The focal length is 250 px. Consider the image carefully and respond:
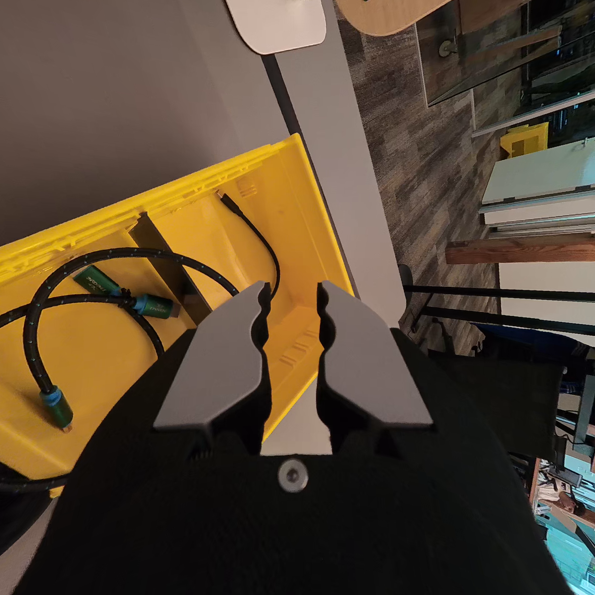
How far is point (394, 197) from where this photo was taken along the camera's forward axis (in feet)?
6.32

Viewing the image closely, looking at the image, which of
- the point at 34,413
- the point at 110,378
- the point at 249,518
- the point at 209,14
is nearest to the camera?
the point at 249,518

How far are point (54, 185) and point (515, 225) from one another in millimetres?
5002

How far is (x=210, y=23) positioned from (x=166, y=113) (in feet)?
0.37

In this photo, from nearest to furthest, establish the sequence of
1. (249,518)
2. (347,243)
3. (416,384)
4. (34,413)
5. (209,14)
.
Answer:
(249,518), (416,384), (34,413), (209,14), (347,243)

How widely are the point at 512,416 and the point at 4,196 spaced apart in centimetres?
144.7

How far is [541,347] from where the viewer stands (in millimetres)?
2093

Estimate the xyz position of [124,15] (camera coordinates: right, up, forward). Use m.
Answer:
(-0.146, 0.239, 0.215)

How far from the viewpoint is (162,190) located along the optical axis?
156 mm

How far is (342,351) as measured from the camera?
0.09 m

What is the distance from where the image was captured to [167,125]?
244mm

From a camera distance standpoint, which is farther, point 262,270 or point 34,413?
point 262,270

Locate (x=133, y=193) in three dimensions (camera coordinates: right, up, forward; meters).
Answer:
(-0.150, 0.095, 0.231)

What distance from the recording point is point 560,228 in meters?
3.36

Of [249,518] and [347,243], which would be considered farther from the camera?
[347,243]

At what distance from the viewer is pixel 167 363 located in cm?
8.0

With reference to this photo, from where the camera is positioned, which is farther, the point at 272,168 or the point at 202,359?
the point at 272,168

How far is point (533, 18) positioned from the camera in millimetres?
3525

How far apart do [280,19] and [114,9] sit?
0.640 ft

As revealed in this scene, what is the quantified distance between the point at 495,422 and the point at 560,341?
1.69 metres

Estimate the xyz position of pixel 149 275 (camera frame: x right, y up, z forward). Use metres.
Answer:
(-0.141, 0.021, 0.241)

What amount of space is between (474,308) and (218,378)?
4507 millimetres

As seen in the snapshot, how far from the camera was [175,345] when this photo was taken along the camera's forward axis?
87mm
